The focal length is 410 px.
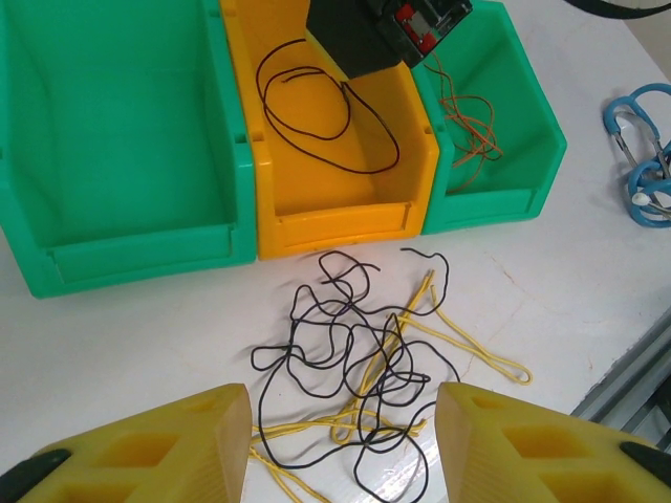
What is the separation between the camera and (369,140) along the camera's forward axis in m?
0.33

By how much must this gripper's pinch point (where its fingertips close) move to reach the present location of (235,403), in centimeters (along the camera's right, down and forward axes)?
(-2.2, -0.4, -1.1)

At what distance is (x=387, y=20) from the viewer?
169mm

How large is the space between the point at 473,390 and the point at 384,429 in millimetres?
207

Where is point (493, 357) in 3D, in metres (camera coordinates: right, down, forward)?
(0.122, 0.083, 0.320)

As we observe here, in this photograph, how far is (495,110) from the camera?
36.2 centimetres

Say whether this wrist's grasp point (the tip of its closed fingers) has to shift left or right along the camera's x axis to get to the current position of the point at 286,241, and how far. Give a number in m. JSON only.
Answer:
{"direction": "left", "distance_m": 0.032}

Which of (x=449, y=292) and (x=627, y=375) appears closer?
(x=449, y=292)

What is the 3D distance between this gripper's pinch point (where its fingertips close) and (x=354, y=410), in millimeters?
188

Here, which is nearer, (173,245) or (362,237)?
(173,245)

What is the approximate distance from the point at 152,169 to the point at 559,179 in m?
0.38

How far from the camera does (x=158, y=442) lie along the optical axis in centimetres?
7.2

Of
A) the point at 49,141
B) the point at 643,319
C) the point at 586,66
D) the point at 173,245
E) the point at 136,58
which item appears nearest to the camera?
the point at 173,245

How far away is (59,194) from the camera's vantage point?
0.26 meters

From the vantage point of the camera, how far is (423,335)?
0.31 meters

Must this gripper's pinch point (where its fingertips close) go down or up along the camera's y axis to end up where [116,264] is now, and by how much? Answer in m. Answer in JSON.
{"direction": "up", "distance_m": 0.027}

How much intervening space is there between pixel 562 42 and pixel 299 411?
0.52 m

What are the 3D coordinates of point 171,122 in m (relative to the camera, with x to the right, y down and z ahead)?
(-0.120, -0.094, 0.298)

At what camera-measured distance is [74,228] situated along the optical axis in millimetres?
254

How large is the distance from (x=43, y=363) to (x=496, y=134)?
375 mm

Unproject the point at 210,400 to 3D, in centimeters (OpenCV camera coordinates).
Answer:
(-2.5, 3.0, 8.2)

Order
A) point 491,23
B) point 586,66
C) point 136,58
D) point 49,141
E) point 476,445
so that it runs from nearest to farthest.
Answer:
point 476,445
point 49,141
point 136,58
point 491,23
point 586,66

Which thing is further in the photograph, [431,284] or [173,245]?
[431,284]

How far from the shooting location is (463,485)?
2.96 inches

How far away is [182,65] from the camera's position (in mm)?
301

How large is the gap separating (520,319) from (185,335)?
10.42 inches

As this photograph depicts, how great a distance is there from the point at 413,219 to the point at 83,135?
0.23 m
